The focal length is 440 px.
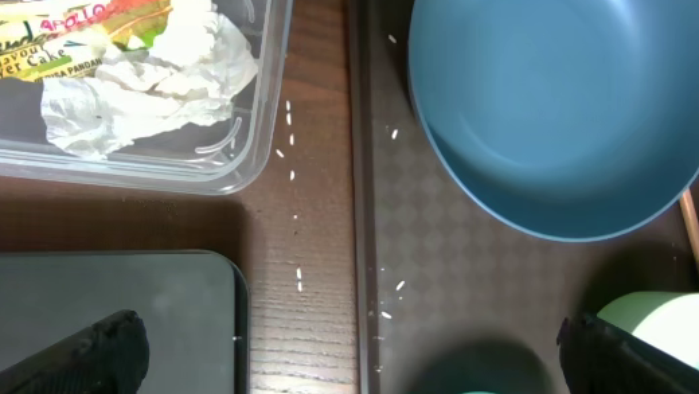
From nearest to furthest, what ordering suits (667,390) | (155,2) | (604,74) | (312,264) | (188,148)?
1. (667,390)
2. (155,2)
3. (188,148)
4. (312,264)
5. (604,74)

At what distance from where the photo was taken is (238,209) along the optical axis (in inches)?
10.14

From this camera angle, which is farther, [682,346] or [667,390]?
[682,346]

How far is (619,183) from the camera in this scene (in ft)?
0.907

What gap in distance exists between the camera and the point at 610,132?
0.291 m

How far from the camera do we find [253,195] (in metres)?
0.259

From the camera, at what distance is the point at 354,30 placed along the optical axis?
0.866 ft

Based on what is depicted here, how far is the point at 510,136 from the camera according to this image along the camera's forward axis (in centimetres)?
28.3

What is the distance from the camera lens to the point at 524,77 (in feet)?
0.926

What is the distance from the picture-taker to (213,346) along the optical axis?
256 mm

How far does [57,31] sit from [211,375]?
200 millimetres

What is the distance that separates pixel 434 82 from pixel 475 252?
0.111 m

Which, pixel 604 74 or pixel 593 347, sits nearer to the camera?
pixel 593 347

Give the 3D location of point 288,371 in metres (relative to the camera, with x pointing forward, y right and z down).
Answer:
(0.268, -0.037, 0.106)

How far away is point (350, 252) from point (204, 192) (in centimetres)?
9.3

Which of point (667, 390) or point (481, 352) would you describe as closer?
point (667, 390)

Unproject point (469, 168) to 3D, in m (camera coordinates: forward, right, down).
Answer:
(0.271, 0.075, -0.018)

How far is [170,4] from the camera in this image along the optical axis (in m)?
0.220

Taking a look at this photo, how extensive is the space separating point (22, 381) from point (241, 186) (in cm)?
19.5

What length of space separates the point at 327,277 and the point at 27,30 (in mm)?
200

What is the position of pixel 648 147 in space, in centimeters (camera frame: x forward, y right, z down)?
(27.8, 19.4, -3.2)

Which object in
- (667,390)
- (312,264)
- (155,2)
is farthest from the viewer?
(312,264)

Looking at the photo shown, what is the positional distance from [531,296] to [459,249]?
0.062 meters
